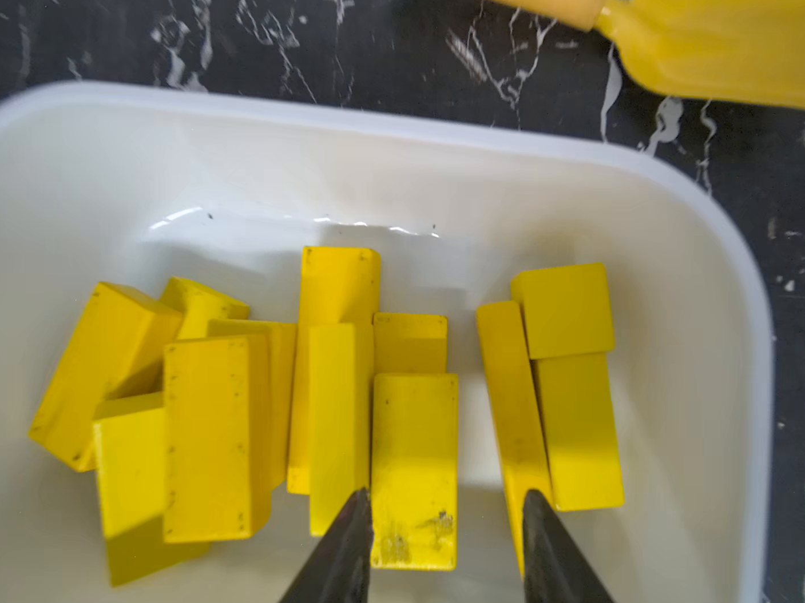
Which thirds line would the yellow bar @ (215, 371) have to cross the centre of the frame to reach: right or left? right
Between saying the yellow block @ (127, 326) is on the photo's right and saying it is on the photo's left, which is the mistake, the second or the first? the first
